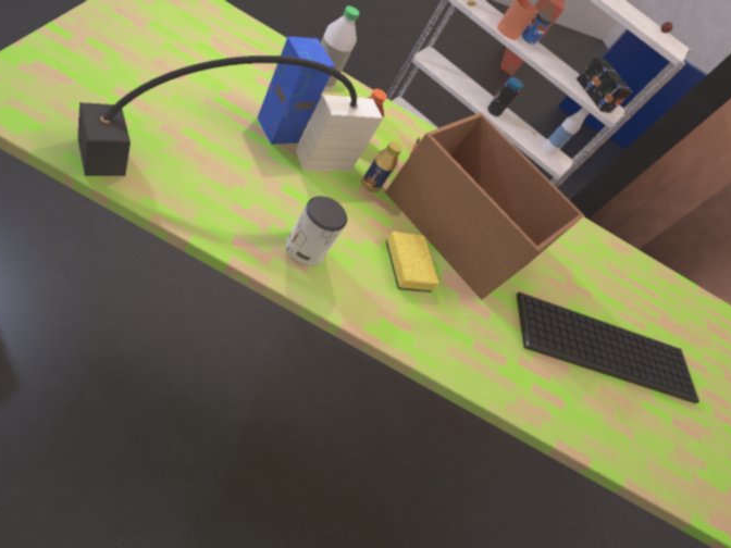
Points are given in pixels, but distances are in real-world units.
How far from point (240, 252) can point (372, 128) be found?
36.4 centimetres

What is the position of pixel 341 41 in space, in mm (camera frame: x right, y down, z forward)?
(-54, -498, 1187)

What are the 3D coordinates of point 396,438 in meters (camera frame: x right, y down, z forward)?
(0.101, 0.548, 1.859)

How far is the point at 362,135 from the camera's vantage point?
1.08 m

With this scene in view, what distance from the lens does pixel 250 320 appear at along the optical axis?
1.86 meters

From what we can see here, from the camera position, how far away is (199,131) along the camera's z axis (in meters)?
1.04

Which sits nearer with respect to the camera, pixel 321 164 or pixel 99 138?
pixel 99 138

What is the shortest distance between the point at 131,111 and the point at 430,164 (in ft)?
1.87

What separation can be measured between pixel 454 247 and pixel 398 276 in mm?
149

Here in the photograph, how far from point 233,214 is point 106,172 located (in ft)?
0.72

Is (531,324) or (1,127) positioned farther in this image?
(531,324)

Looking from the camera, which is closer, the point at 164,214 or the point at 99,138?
the point at 99,138

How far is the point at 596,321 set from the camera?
121.5 cm

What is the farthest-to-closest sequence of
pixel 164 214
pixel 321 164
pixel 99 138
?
pixel 321 164 > pixel 164 214 > pixel 99 138

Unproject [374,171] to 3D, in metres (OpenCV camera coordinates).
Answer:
(0.017, -0.207, 1.121)

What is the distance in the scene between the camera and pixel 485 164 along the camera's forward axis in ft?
4.00

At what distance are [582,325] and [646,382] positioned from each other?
6.64 inches

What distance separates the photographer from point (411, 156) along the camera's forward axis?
3.597 ft

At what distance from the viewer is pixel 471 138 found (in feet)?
3.99

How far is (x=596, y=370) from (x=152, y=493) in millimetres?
1135

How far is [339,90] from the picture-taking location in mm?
1316

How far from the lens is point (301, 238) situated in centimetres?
92.5

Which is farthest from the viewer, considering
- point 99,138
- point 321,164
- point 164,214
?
point 321,164
